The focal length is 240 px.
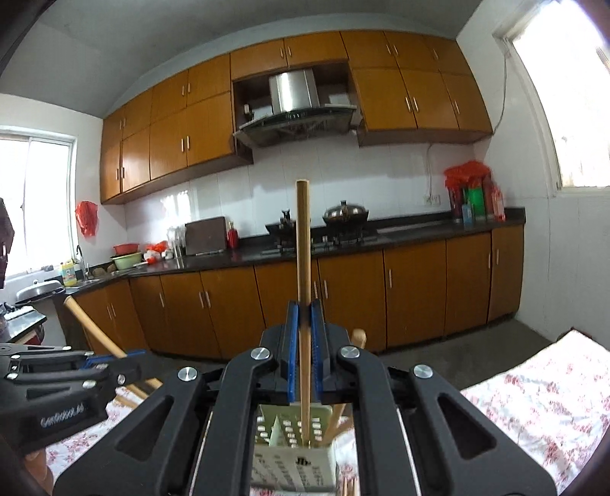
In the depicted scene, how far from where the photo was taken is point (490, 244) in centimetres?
116.4

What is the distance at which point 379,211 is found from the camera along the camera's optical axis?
5.769 feet

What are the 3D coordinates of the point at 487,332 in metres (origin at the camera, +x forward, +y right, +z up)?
(1.206, 1.282, -0.593)

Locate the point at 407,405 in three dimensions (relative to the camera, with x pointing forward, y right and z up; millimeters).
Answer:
(60, 34, -53)

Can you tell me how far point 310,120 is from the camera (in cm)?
136.8

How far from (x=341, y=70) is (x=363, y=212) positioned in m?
1.150

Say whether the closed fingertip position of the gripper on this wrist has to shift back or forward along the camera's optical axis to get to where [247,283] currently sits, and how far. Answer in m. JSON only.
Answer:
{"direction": "forward", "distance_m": 1.228}

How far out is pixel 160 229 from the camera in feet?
6.549

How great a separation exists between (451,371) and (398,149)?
163.3cm

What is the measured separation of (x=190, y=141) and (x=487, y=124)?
7.510 feet

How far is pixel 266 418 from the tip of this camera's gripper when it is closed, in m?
0.181

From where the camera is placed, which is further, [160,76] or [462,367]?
[160,76]

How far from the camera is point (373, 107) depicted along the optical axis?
52.22 inches

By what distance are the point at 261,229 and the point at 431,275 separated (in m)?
1.304

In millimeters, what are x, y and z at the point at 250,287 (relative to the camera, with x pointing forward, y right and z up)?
(1358, -321, -236)

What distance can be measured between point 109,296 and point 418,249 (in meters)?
2.090

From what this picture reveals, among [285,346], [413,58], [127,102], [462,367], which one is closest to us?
[285,346]

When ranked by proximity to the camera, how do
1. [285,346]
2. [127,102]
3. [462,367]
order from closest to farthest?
[285,346] < [462,367] < [127,102]

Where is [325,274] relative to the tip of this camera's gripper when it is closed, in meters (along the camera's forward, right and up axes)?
(1.176, 0.115, -0.109)

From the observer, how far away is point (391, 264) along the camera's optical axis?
126.1 cm

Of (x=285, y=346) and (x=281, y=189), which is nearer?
(x=285, y=346)

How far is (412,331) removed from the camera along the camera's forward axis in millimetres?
1303

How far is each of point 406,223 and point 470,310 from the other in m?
0.834

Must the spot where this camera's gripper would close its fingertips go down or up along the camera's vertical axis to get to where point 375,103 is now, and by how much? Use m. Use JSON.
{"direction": "up", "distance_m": 1.004}

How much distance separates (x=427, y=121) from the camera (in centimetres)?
129.6

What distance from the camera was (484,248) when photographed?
117.3cm

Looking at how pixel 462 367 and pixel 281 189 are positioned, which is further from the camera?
pixel 281 189
